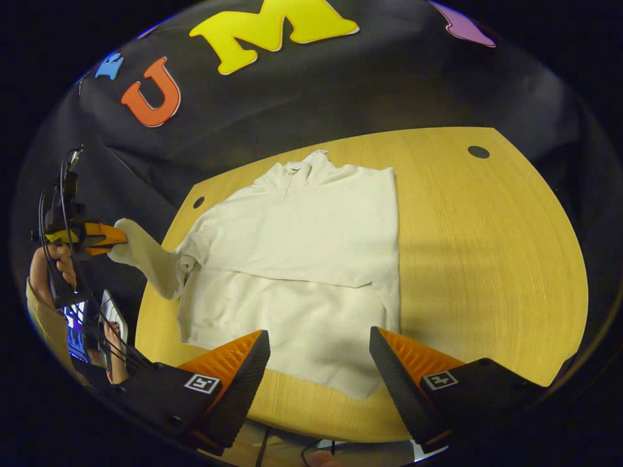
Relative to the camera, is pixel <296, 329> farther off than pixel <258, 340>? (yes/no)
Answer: Yes.
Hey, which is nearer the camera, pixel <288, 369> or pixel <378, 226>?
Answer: Pixel <288, 369>.
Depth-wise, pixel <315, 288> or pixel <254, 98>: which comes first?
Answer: Pixel <315, 288>.
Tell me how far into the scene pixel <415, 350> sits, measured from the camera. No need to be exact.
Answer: ~0.10m.
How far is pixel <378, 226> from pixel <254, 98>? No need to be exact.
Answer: ~0.51m.
